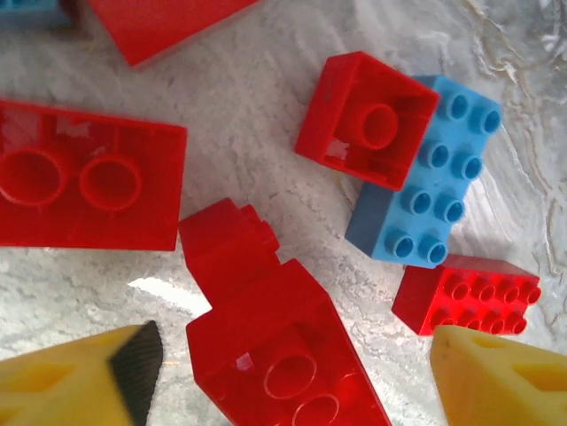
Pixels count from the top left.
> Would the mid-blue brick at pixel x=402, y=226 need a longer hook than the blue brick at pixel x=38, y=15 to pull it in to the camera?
yes
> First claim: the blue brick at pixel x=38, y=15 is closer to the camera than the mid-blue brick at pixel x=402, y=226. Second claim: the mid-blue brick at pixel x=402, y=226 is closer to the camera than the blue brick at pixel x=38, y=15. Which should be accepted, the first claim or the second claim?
the first claim
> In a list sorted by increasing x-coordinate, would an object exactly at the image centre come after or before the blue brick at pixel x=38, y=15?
after
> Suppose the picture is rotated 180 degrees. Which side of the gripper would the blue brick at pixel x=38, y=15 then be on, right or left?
right
